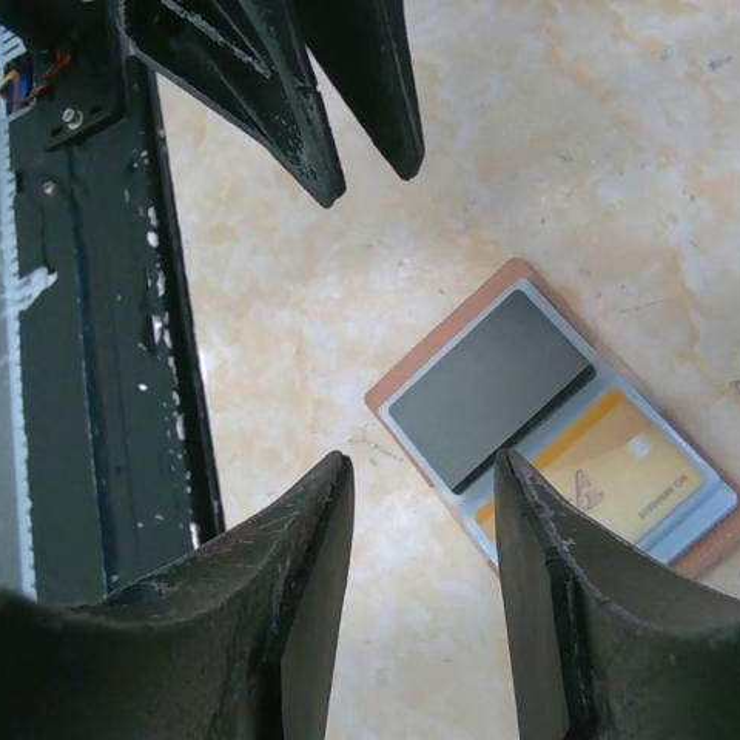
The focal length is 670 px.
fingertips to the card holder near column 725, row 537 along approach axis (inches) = 1.7
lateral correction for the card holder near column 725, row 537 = right
